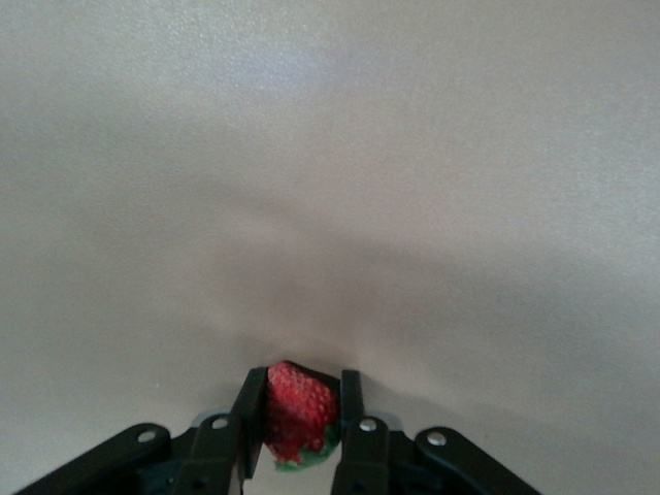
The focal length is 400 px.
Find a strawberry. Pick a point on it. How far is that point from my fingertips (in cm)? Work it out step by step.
Where the fingertips would meet: pixel (306, 394), depth ≈ 16.4 cm
Strawberry: pixel (301, 437), depth ≈ 13.4 cm
Ahead = object depth − fingertip depth = 13.4 − 16.4 = -3.0 cm
Right of the fingertips ≈ 0.0 cm
Down from the fingertips ≈ 0.4 cm
Total distance = √(ahead² + right² + down²) = √((-3.0)² + 0.0² + 0.4²) = 3.0 cm
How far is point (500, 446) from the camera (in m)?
0.156
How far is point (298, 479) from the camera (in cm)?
16.6
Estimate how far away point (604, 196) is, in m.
0.135
